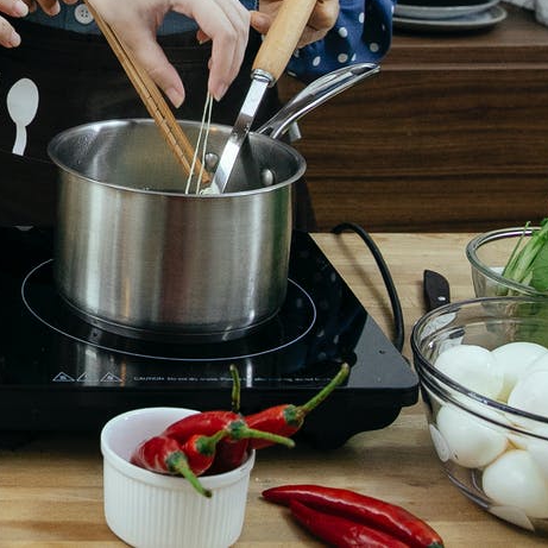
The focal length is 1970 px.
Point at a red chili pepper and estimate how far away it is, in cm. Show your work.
Location: (290, 413)
Edges: (250, 440), (347, 376)
Apparent span = √((347 - 250)² + (440 - 376)²) = 116 px
True span ≈ 6.4 cm
Distance from the camera = focal length × true span / apparent span = 1970 × 6.4 / 116 = 108.7 cm
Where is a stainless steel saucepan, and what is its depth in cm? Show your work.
Location: (176, 230)
Edges: (56, 278), (376, 70)
Apparent span = √((376 - 56)² + (278 - 70)²) = 382 px
True span ≈ 23.4 cm
Distance from the camera = focal length × true span / apparent span = 1970 × 23.4 / 382 = 120.7 cm
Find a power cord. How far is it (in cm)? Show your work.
Location: (385, 281)
Edges: (352, 222), (401, 353)
Apparent span = √((401 - 352)² + (353 - 222)²) = 140 px
True span ≈ 9.4 cm
Distance from the camera = focal length × true span / apparent span = 1970 × 9.4 / 140 = 132.3 cm
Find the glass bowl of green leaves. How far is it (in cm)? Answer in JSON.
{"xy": [501, 281], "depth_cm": 129.4}
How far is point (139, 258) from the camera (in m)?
1.193
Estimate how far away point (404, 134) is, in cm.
221.0
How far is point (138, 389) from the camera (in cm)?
116.2
